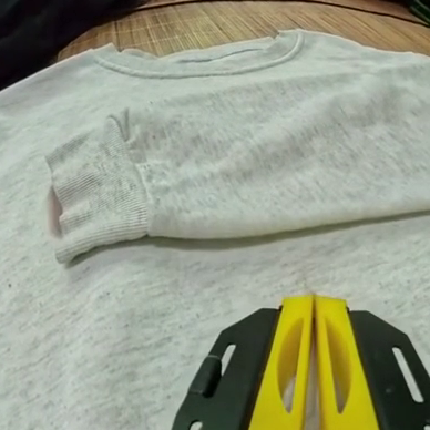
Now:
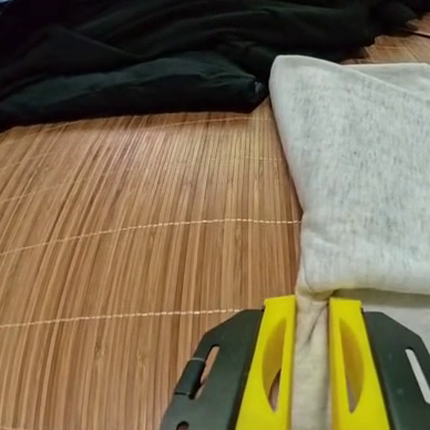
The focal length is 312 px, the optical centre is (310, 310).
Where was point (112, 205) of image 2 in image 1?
out of view
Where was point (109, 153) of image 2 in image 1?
out of view
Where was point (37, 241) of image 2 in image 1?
out of view
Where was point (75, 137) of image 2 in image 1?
out of view
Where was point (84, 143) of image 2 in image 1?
out of view
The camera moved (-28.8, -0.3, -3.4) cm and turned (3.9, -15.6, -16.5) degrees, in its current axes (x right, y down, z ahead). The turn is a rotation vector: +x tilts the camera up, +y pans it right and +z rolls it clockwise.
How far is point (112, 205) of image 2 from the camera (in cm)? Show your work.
Match in image 1: out of view, so can't triangulate
Depth ≈ 25.0 cm
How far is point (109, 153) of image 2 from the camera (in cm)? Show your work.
Match in image 1: out of view, so can't triangulate
Depth ≈ 28.4 cm
